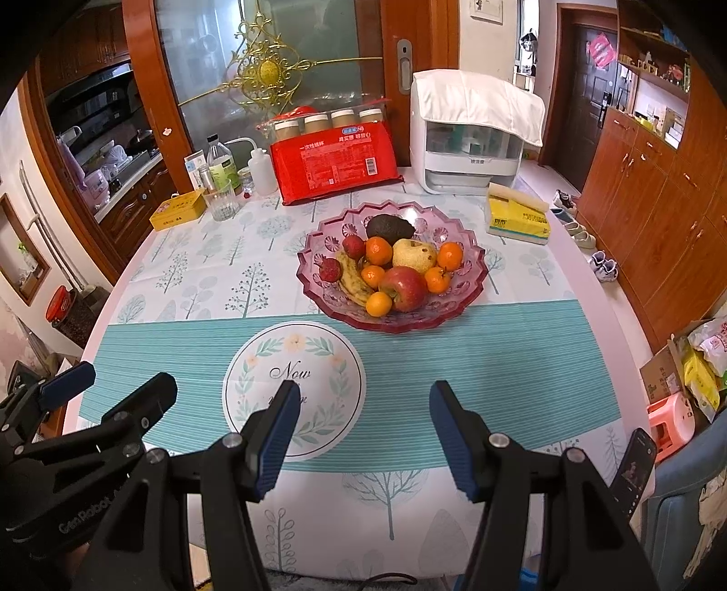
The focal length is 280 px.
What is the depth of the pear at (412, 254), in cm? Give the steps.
Physical size ≈ 6.6 cm
Edge pixels: (393, 250), (436, 261)
Apparent size = sqrt((436 - 393)^2 + (261 - 250)^2) = 44 px
Depth = focal length * physical size / apparent size = 280 * 6.6 / 44 = 42.0 cm
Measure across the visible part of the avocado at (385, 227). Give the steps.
Physical size ≈ 7.9 cm
Edge pixels: (368, 222), (413, 237)
Apparent size = sqrt((413 - 368)^2 + (237 - 222)^2) = 47 px
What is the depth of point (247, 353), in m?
0.385
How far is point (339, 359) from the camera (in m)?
0.373
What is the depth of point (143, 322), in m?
0.436
